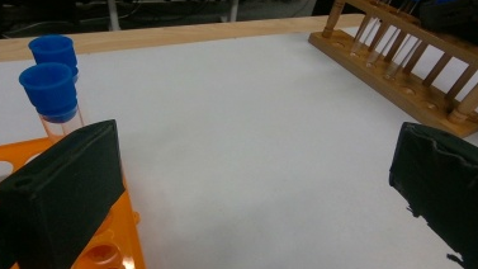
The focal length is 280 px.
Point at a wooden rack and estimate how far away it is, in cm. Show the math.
Location: (431, 105)
Edges: (387, 98), (420, 27)
Apparent span = sqrt((420 - 387)^2 + (98 - 27)^2) = 78 px
Real span: about 8.6 cm
Distance from the camera = focal length * real span / apparent span = 280 * 8.6 / 78 = 30.9 cm
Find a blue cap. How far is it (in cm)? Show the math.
Location: (45, 79)
Edges: (39, 65), (69, 118)
Apparent span = sqrt((69 - 39)^2 + (118 - 65)^2) = 61 px
Real span: about 2.2 cm
Distance from the camera = focal length * real span / apparent span = 280 * 2.2 / 61 = 10.1 cm
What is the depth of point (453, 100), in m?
0.33
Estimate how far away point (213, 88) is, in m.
0.31
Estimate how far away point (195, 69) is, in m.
0.34
